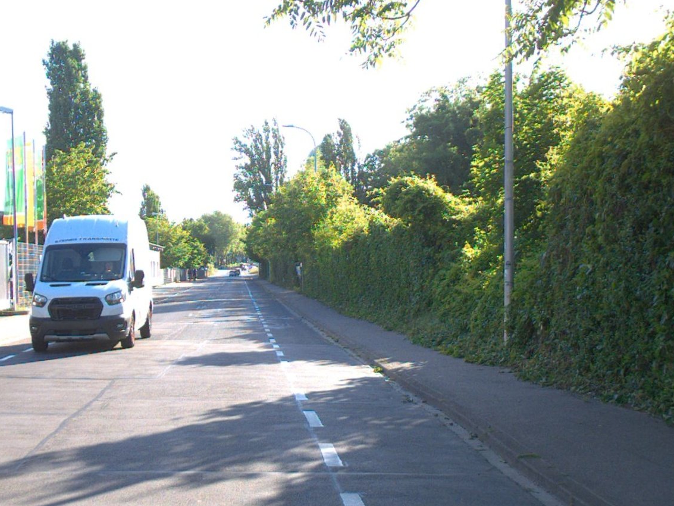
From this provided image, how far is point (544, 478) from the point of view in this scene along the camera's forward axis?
7574mm

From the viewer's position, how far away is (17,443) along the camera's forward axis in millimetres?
8854

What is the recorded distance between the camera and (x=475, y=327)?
57.5 ft

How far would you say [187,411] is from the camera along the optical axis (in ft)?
35.4

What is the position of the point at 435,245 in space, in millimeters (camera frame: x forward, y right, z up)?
(23704, 2374, 168)

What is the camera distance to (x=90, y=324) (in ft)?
61.9

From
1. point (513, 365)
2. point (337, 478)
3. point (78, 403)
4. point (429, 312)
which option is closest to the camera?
point (337, 478)

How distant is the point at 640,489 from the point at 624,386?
3.77 meters

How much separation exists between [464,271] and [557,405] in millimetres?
10352

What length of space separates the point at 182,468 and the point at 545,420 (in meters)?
3.74

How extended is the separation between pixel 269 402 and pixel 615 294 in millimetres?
4180

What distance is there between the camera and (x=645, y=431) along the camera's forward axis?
28.3 ft

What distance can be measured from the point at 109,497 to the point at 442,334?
42.1ft

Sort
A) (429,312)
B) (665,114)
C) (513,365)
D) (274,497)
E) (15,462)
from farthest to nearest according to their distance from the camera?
(429,312), (513,365), (665,114), (15,462), (274,497)

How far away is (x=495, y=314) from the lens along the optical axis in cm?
1676

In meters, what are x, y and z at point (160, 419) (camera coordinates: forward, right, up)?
(10.22, -1.90, -1.71)

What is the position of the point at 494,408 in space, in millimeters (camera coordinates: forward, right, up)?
(10359, 1671, -1579)

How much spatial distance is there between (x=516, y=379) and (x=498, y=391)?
4.21ft

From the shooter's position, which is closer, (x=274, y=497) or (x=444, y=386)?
(x=274, y=497)

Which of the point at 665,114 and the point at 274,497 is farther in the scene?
the point at 665,114

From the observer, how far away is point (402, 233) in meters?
25.2

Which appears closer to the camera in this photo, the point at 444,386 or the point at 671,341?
the point at 671,341

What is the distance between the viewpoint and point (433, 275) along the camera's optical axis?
22.3m
